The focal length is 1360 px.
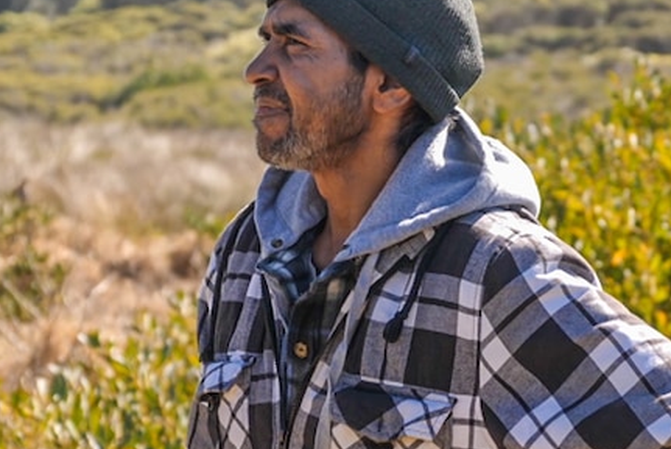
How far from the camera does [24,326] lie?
25.6 feet

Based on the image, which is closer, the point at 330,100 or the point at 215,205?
the point at 330,100

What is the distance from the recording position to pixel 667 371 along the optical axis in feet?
6.23

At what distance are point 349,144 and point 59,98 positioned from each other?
2655 centimetres

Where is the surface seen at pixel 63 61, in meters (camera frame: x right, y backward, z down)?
(-6.99, -34.62, -4.18)

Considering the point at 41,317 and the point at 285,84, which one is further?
the point at 41,317

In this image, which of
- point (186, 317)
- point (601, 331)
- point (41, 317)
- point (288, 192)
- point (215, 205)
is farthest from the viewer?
point (215, 205)

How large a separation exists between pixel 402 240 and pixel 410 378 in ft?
0.67

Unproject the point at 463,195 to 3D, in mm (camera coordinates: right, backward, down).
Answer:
(191, -2068, -43)

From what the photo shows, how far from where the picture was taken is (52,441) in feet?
14.2

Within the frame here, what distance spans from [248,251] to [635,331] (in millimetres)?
757

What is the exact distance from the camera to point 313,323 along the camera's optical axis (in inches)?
86.5

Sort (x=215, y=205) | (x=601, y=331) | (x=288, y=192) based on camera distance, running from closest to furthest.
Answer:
1. (x=601, y=331)
2. (x=288, y=192)
3. (x=215, y=205)

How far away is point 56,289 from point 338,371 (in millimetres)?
6828

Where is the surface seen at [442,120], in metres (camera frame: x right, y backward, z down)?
(0.17, -2.23, -0.17)

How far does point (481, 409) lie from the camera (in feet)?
6.64

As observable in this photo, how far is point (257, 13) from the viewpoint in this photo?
4503 cm

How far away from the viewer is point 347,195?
7.44 ft

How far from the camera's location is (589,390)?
193cm

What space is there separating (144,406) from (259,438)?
2463 mm

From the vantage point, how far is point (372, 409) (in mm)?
2017

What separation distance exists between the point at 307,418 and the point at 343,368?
108mm

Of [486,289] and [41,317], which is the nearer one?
[486,289]
